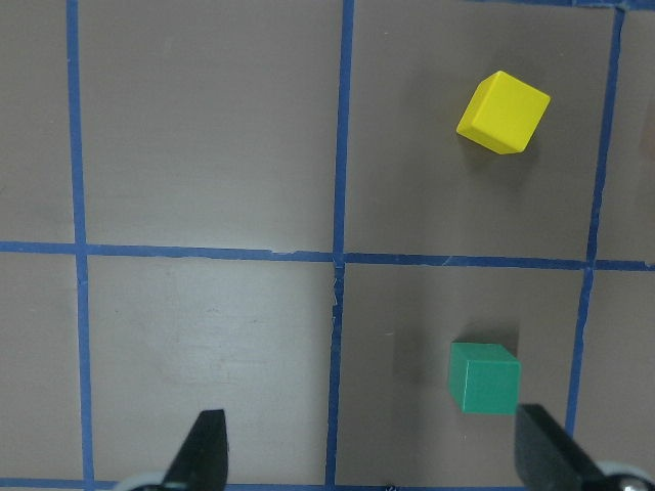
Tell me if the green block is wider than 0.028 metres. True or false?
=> true
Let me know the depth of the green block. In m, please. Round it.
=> 0.42 metres
